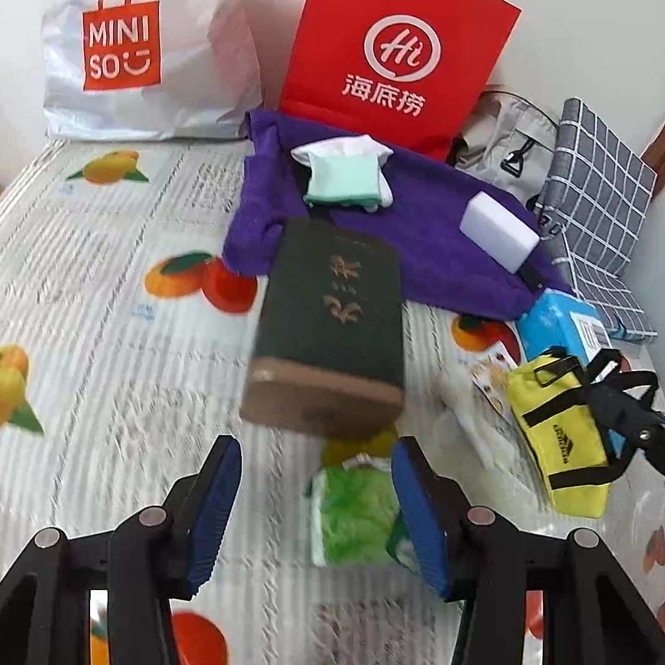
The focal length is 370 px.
Operator: If rows were numbered upward starting from the bottom edge, which of the yellow pouch or the dark book would be in a lower-numbered row?
a: the dark book
b: the yellow pouch
Robot: b
Operator: In a mirrored copy of this image, which would be further left, the yellow pouch or the dark book?
a: the yellow pouch
b: the dark book
Robot: a
Operator: If you convert top-origin pixel y to y-up coordinates using y' = height - y, which has the smaller y', the dark book or the yellow pouch?
a: the yellow pouch
b: the dark book
Robot: a
Operator: If the yellow pouch gets towed away from the middle of the image, which side goes first, left or right?
a: right
b: left
Robot: a
